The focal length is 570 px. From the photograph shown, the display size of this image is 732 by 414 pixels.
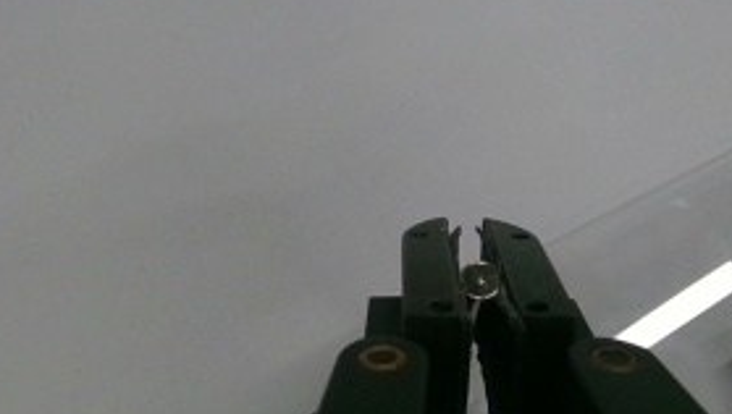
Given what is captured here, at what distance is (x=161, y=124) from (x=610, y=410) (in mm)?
138

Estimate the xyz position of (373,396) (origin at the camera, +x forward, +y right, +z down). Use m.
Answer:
(0.064, 0.001, 0.022)

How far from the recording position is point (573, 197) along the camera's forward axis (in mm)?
158

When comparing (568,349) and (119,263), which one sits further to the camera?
(119,263)

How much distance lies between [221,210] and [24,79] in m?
0.066

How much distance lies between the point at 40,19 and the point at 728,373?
214 mm

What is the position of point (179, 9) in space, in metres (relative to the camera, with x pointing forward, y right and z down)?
(0.173, -0.054, -0.057)

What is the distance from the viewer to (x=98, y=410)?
0.449ft

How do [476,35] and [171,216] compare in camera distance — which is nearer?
[171,216]

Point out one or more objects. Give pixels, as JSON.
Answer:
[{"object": "small metal pin", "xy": [481, 276]}]

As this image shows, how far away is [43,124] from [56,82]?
0.013 m

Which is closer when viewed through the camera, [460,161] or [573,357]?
[573,357]

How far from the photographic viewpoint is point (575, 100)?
168 millimetres

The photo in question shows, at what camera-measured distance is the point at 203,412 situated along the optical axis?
137mm

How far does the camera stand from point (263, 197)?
0.155 meters

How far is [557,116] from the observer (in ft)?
0.545

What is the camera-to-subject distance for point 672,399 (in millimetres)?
61

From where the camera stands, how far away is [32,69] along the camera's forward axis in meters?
0.165
